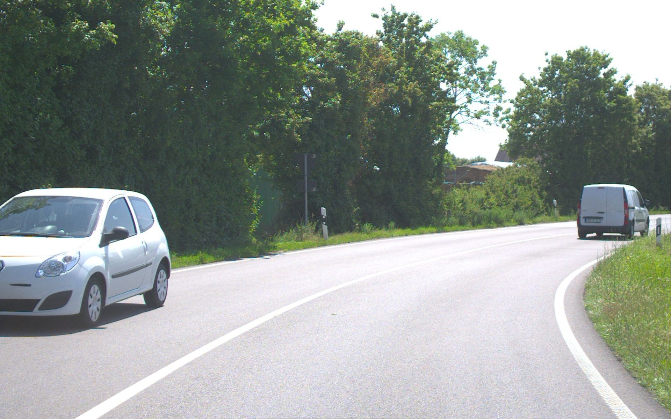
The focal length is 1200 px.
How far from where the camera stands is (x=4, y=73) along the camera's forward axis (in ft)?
67.4

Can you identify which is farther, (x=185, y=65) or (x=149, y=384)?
(x=185, y=65)

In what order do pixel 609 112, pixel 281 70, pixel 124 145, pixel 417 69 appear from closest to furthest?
pixel 124 145 < pixel 281 70 < pixel 417 69 < pixel 609 112

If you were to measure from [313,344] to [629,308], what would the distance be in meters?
4.08

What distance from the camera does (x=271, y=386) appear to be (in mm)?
9326

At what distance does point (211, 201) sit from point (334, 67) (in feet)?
34.3

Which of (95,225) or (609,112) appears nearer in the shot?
(95,225)

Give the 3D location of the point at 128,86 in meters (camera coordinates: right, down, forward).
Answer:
(-4.31, -2.48, 25.23)

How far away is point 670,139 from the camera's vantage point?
70.1 meters

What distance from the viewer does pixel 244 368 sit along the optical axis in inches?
402

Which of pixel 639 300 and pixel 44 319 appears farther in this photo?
pixel 639 300

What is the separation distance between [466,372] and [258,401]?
2.19 m

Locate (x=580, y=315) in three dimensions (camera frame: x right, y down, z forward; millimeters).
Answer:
(3125, 1387, 15120)

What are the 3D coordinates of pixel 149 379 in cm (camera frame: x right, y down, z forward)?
(-147, 139, 958)

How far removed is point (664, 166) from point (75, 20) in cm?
5276

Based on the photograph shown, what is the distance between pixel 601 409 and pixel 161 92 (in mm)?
18468

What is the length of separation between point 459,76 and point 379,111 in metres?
5.57

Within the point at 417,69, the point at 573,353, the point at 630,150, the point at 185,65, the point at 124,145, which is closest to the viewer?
the point at 573,353

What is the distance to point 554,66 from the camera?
6354cm

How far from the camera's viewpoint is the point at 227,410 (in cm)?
824

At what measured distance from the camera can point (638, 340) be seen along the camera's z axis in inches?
464

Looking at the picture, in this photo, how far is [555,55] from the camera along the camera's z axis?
207ft

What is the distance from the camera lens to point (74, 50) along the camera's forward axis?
21301 mm
